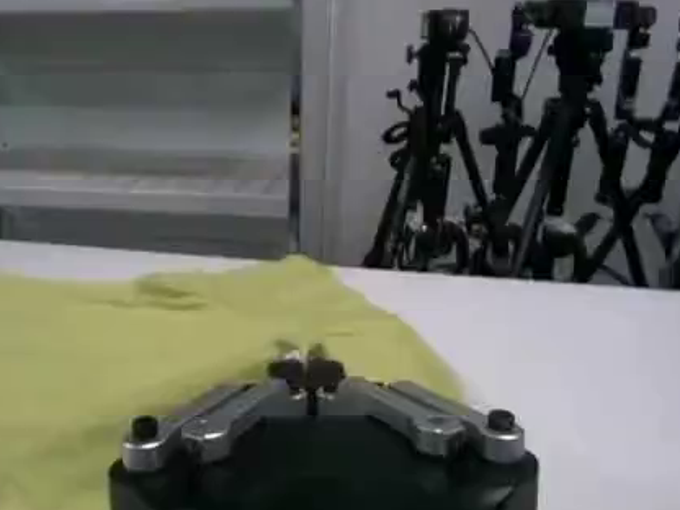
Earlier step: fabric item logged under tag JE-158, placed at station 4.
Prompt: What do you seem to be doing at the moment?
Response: Handling a piece of cloth.

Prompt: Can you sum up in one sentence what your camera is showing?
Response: My gripper is over a white table with a yellow-green cloth spread on it, and there are black tripods in the background.

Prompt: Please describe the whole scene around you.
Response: A yellow-green cloth lies on a white table, with my grey and black gripper in front of it. Behind the table, several black tripods and stands are gathered on the right against a pale wall. On the left there is a greyish shelf or cabinet.

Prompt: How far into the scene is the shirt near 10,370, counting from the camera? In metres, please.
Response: About 0.334 m.

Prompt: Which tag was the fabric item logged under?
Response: The fabric item was logged under tag JE-158.

